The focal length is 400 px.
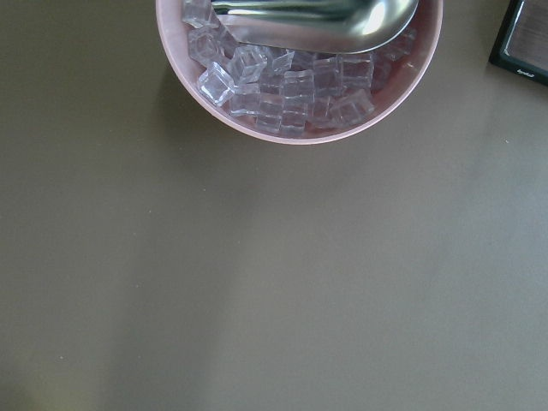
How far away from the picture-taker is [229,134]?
0.367m

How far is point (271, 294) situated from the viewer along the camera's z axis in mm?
365

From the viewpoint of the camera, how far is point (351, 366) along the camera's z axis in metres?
0.365

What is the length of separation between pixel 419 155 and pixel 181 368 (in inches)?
11.65

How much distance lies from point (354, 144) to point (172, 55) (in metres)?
0.180

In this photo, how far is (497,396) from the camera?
1.204 ft

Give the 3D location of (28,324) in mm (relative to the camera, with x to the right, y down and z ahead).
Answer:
(-226, 111, 362)

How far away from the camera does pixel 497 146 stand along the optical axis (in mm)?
370

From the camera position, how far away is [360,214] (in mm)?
368

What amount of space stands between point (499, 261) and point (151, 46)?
0.381 m

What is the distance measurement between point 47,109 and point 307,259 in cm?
27.7

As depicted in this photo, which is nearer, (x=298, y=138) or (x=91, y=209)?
(x=298, y=138)

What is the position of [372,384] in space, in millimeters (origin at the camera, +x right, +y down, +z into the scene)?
(90, 166, 365)

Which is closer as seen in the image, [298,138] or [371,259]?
[298,138]

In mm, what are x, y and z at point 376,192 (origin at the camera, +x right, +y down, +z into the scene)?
(94, -11, 368)

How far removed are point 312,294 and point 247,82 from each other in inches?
7.69

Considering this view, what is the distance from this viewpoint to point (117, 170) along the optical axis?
36.5 centimetres

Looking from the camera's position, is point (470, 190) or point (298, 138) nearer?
point (298, 138)

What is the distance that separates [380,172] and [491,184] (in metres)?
0.105

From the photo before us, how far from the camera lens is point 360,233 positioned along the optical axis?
1.205 feet

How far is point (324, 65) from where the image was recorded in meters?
0.313
